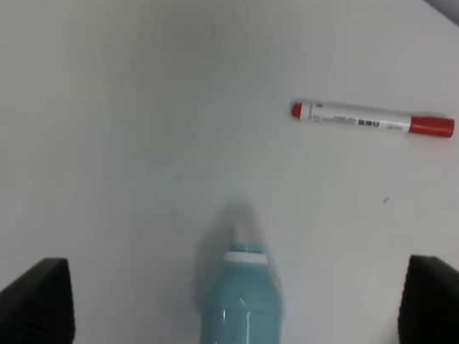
Which lies nearer to the arm's fingertips, the pencil sharpener @ column 240, row 317 or the red-capped marker @ column 374, row 118? -> The pencil sharpener
